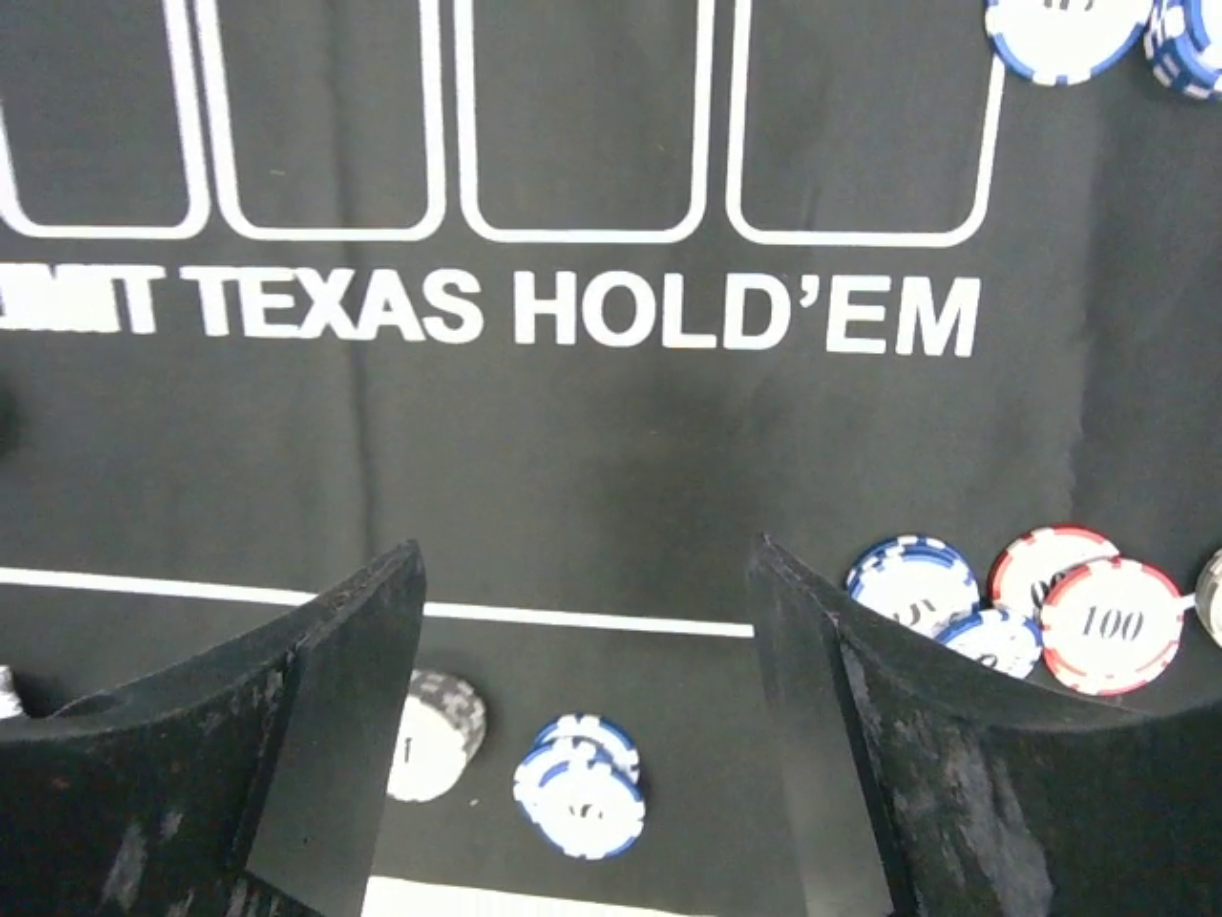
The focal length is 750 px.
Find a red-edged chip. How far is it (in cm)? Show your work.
Pixel: (1114, 616)
Edge pixels: (1043, 626), (1180, 626)
Size in pixels = 1180 − 1043 = 137 px
True size ≈ 4.0 cm
Depth = focal length × true size / size in pixels = 750 × 4.0 / 137 = 21.9 cm
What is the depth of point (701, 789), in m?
0.27
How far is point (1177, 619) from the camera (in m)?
0.22
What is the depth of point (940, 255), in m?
0.21
